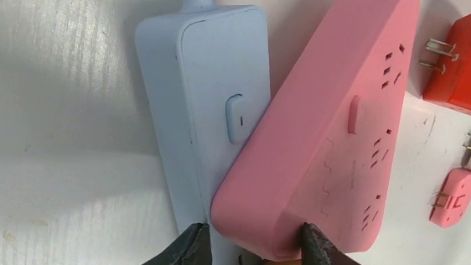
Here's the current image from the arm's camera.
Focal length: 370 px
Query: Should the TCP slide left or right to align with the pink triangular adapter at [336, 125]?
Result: I'm going with right.
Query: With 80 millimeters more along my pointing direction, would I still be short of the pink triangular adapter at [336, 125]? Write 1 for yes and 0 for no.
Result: 0
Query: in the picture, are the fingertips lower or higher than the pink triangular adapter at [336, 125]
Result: In the picture, the fingertips appear lower than the pink triangular adapter at [336, 125].
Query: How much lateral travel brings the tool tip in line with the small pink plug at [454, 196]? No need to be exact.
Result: Estimate: 235 millimeters to the right.
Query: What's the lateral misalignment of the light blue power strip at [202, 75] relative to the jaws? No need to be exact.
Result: Looks like 17 millimeters to the left.
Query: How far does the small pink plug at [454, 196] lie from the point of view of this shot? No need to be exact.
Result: The camera is 419 millimeters from the small pink plug at [454, 196].
